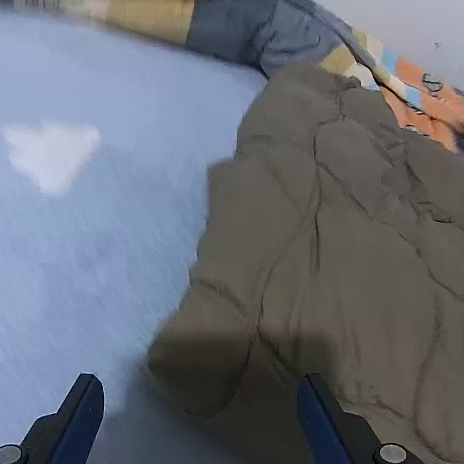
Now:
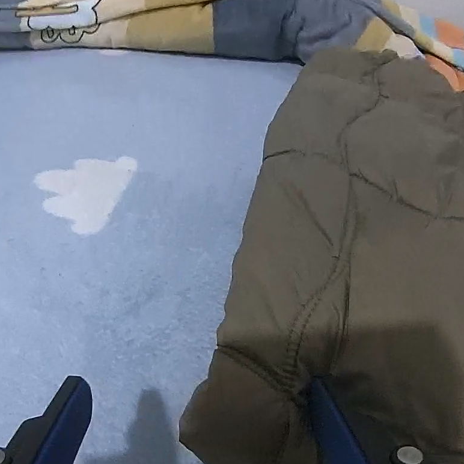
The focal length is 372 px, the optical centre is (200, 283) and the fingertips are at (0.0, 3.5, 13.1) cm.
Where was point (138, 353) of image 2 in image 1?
[89, 304]
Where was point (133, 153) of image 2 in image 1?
[97, 124]
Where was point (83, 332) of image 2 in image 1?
[40, 279]
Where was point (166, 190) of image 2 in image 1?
[124, 163]
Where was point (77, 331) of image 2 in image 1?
[34, 277]
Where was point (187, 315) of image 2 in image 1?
[134, 276]
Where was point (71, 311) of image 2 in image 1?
[29, 258]
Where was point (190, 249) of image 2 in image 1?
[141, 218]
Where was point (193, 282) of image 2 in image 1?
[141, 247]
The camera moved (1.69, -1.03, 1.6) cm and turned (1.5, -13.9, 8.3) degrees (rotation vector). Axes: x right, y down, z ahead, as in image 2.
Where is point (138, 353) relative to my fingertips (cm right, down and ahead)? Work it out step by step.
In image 1: (89, 304)
Lens distortion: small
Without the rotation = (89, 304) rotated by (-1.5, 13.9, -8.3) degrees = (187, 322)
Shift in x = 187 - 138 = 49 px
Pixels from centre = 187 - 200 = -13 px
Depth = (focal length * move right - pixels from centre * move ahead) / shift = (372 * 1.69 - (-13) * 1.6) / 49 = (628.68 - (-20.8)) / 49 = 649.48 / 49 = 13.3 cm
Right of the camera = (x - centre x) * depth / focal length = (138 - 200) * 13.3 / 372 = -2.2 cm
Down from the camera = (y - centre y) * depth / focal length = (353 - 283) * 13.3 / 372 = 2.5 cm
Offset = (right, down, depth) - fingertips = (-2.2, 2.5, 13.3) - (0.0, 3.5, 13.1) = (-2.2, -1.0, 0.2) cm
Would closing now pinch that exact spot? maybe
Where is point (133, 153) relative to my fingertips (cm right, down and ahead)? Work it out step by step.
In image 1: (97, 124)
Lens distortion: too large to triangulate
Estimated depth ~ 23.7 cm
Right of the camera ~ -4.5 cm
Down from the camera ~ -8.7 cm
Offset = (right, down, depth) - fingertips = (-4.5, -8.7, 23.7) - (0.0, 3.5, 13.1) = (-4.5, -12.2, 10.6) cm
Would closing now pinch that exact spot? no
